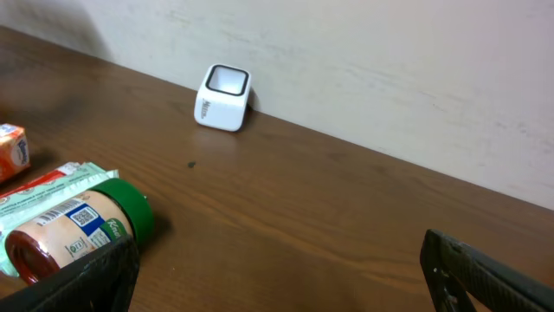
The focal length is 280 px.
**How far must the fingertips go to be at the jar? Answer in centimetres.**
18.3cm

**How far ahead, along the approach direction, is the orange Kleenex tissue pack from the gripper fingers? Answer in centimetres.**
19.4cm

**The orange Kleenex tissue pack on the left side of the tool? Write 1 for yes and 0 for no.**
1

